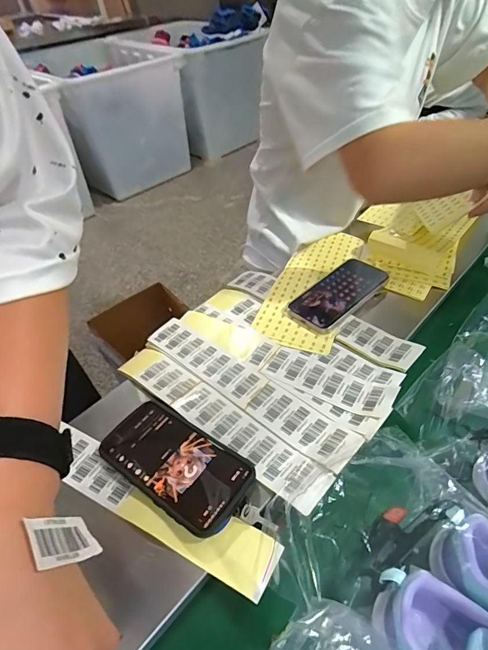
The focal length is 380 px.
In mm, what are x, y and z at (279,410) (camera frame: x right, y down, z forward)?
(41, 99, 430)

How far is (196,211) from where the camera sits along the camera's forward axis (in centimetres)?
226.5

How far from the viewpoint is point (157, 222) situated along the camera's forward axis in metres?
2.118

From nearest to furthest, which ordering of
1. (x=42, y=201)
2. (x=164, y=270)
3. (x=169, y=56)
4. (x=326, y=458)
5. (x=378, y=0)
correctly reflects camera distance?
1. (x=42, y=201)
2. (x=326, y=458)
3. (x=378, y=0)
4. (x=164, y=270)
5. (x=169, y=56)

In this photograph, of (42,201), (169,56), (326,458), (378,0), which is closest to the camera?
(42,201)

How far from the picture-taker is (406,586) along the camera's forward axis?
26.8cm

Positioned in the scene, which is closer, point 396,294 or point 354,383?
point 354,383

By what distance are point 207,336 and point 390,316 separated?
0.977 feet

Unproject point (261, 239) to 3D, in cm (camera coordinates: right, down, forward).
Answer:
(3.5, -15.4, 71.6)

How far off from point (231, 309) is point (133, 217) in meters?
1.787

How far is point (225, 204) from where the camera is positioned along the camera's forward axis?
7.507 feet

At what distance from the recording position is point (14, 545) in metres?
0.181

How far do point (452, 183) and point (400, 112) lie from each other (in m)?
0.095

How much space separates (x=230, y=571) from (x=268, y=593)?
0.043m

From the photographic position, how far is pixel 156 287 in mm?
1116

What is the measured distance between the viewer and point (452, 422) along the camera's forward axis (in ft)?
1.309

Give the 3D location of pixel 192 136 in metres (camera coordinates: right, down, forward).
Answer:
(-0.307, -1.142, 2.486)

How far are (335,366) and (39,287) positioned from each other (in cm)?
33.3

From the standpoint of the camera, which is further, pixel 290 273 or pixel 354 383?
pixel 290 273

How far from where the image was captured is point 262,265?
2.392ft

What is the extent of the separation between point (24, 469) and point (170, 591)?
11.86 inches

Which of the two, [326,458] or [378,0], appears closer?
[326,458]

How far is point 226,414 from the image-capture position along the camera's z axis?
43.6 cm
